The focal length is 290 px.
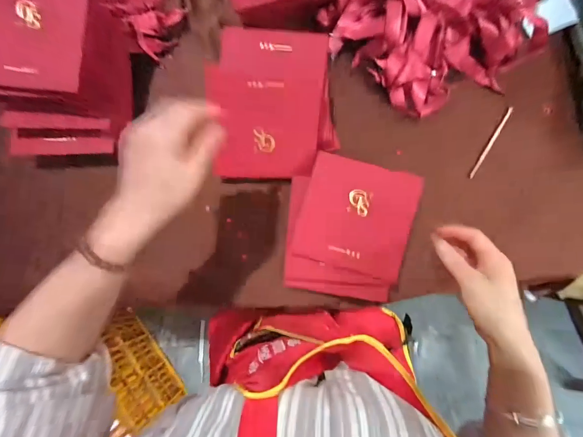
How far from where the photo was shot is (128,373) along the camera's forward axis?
0.76m

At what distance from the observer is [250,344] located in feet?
1.44

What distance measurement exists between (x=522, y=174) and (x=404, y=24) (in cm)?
42.2

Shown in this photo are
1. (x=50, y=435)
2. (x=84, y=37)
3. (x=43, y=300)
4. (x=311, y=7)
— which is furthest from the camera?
(x=311, y=7)

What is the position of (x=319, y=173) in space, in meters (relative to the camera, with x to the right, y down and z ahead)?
(0.039, -0.062, 0.402)

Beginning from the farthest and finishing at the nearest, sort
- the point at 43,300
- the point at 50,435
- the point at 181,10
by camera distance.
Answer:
the point at 181,10
the point at 43,300
the point at 50,435

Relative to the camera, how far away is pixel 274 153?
1.316 feet

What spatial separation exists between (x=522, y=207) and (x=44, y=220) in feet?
2.98

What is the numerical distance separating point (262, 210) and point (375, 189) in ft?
0.54

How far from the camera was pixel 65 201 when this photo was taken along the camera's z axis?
0.51m

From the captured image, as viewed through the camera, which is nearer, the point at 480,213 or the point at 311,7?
the point at 311,7

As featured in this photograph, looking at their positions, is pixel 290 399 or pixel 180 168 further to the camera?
pixel 180 168

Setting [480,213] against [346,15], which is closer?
[346,15]

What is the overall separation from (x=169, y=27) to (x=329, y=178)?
34.6cm

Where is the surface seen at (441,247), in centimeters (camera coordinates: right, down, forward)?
(16.3, 3.1, 32.0)

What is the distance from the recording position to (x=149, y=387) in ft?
2.60

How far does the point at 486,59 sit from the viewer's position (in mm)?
420

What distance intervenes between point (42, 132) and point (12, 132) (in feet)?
0.18

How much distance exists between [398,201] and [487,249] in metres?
0.12

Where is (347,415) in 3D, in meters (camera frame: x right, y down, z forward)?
(0.041, 0.145, 0.214)

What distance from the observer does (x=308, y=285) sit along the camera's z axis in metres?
0.40

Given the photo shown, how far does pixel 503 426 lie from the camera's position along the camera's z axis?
0.28 metres

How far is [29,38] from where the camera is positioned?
0.36 meters
